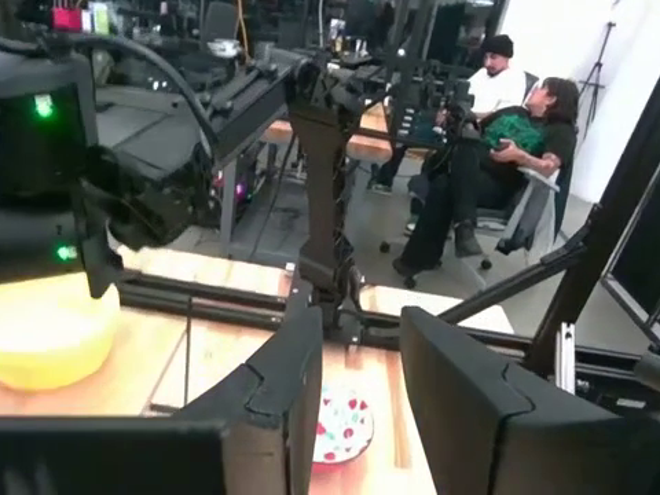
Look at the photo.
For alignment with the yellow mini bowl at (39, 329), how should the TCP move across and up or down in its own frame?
The gripper should go 0.244 meters to the left and 0.127 meters down.

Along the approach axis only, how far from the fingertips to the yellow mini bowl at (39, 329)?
Approximately 0.220 meters.

